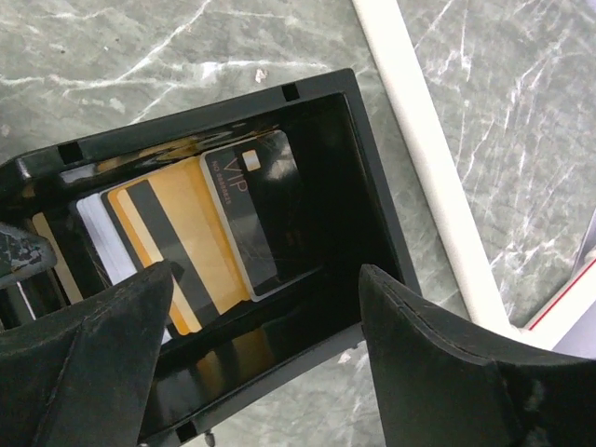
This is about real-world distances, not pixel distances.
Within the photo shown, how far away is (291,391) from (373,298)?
0.538ft

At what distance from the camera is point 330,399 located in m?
0.277

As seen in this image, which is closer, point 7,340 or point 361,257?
point 7,340

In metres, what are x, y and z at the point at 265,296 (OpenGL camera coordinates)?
(-0.019, -0.042, -0.231)

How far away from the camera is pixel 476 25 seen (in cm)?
32.4

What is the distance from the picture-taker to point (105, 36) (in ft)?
0.685

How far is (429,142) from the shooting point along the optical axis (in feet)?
0.914

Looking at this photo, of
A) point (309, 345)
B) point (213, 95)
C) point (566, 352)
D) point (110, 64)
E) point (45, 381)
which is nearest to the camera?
point (45, 381)

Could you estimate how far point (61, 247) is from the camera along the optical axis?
7.42 inches

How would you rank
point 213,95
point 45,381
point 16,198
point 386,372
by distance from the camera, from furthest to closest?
point 213,95 > point 16,198 > point 386,372 > point 45,381

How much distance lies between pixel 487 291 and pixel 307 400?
15.4cm

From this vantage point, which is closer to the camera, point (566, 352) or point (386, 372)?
point (386, 372)

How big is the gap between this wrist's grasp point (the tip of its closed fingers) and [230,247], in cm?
7.6

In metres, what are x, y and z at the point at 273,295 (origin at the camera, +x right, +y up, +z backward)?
(-0.015, -0.042, -0.233)

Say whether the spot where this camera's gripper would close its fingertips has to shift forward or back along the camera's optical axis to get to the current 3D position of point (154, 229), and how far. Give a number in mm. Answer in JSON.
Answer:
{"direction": "forward", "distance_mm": 53}

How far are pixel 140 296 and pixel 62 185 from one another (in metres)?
0.074

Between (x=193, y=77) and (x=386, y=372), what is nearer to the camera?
(x=386, y=372)

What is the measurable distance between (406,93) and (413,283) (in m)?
0.133

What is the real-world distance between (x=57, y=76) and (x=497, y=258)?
0.340m

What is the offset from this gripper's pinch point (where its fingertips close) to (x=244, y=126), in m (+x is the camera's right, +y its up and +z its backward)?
(-0.011, 0.061, -0.030)

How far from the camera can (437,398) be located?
0.078 meters

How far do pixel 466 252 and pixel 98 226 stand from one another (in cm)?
24.5

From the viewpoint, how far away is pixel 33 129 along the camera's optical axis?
196 millimetres

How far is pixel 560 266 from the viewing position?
379 millimetres

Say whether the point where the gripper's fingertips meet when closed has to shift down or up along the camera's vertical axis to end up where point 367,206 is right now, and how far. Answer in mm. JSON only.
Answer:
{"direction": "up", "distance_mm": 26}

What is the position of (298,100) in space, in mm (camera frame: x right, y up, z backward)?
(0, 52, -170)

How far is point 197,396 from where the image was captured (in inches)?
6.58
